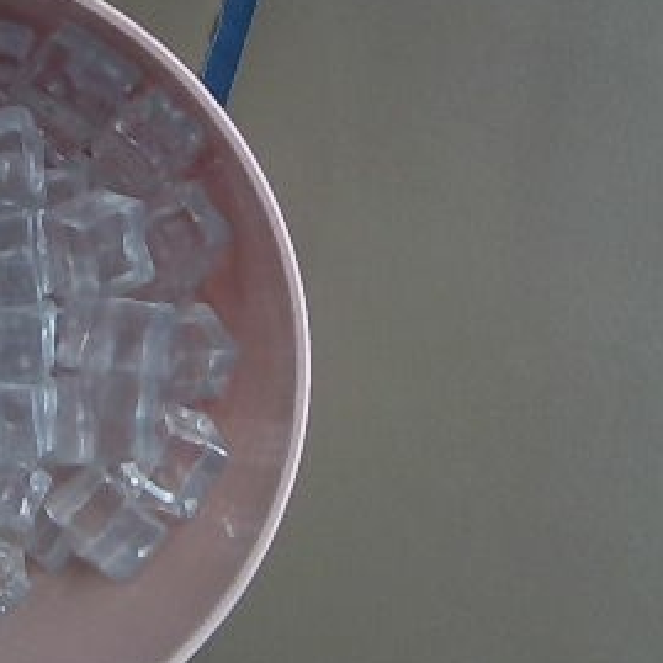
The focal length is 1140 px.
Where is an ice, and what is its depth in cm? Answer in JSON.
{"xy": [94, 506], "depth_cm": 31.8}
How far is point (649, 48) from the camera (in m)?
0.36
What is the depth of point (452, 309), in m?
0.36
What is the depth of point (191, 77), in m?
0.26
